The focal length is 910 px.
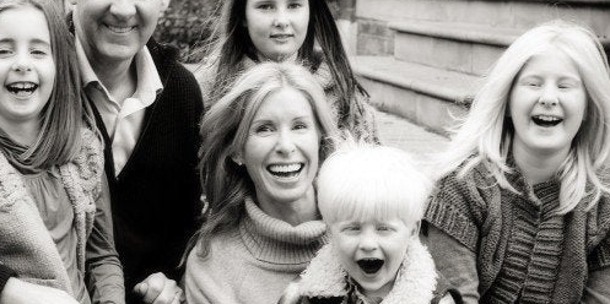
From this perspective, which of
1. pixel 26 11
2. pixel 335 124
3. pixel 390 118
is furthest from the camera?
pixel 390 118

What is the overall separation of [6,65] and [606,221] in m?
1.58

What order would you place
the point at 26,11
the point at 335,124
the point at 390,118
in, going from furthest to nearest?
the point at 390,118
the point at 335,124
the point at 26,11

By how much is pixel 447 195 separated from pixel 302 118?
0.44 m

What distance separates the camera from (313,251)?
2.44 meters

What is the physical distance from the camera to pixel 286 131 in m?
2.41

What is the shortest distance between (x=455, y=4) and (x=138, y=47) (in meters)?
3.75

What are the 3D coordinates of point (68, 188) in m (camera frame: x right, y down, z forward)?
(-0.58, 0.09, 2.22)

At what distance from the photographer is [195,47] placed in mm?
6661

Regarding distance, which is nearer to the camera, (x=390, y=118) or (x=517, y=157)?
(x=517, y=157)

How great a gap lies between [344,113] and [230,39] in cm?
48

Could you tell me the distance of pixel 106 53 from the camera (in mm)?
2477

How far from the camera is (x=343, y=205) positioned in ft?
6.86

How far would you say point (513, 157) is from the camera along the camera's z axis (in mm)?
2533

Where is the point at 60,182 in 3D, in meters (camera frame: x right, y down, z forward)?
(-0.60, 0.07, 2.22)

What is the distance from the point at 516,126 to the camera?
8.18 feet

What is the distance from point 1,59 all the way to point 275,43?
106cm

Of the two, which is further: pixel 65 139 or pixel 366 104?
pixel 366 104

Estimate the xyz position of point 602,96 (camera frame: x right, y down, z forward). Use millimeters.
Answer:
(799, -151, 2486)

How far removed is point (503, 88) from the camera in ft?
8.26

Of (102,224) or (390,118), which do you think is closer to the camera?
(102,224)

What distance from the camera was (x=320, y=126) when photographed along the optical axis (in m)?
2.52
